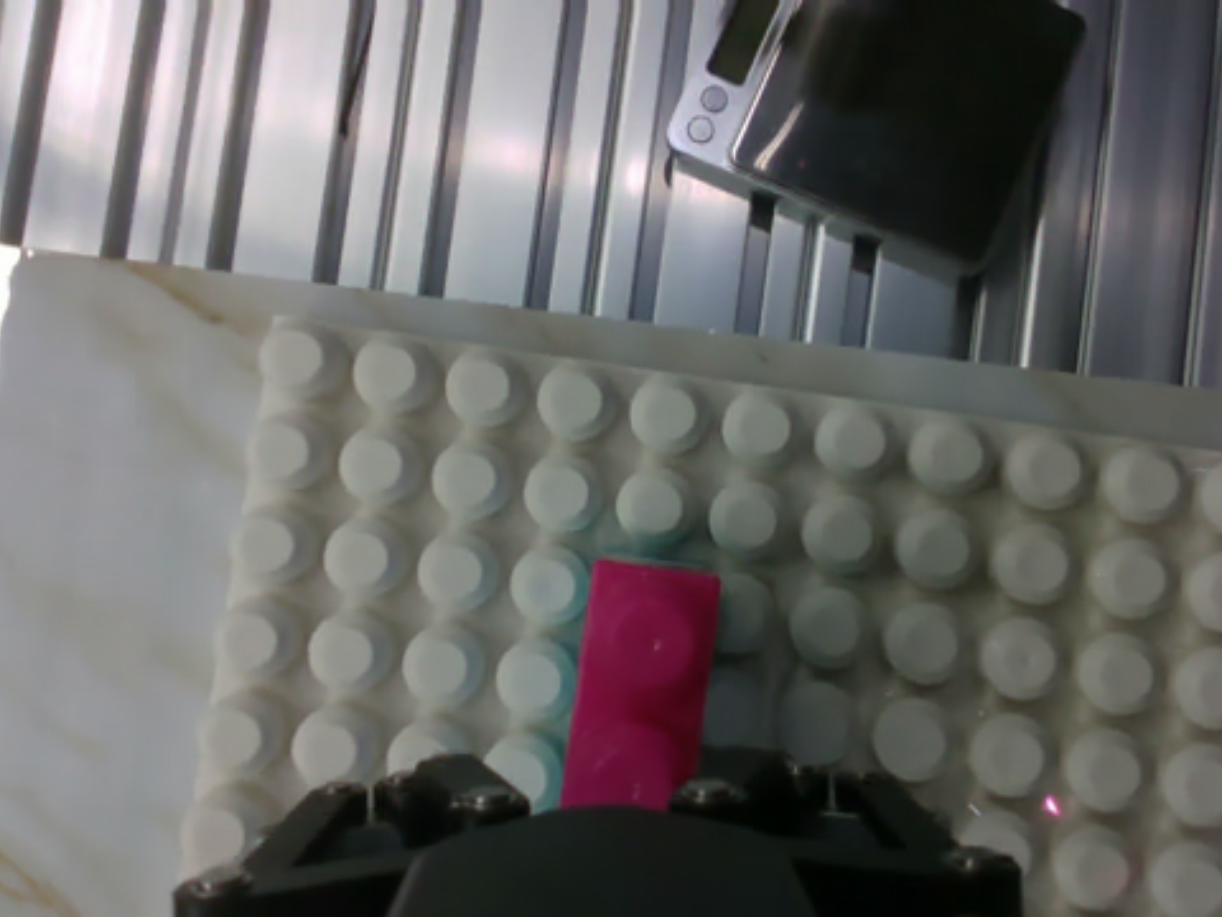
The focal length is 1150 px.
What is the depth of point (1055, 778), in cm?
38.8
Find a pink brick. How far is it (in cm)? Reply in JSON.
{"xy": [645, 668], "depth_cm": 25.2}
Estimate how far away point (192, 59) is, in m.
0.441
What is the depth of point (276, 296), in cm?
43.1
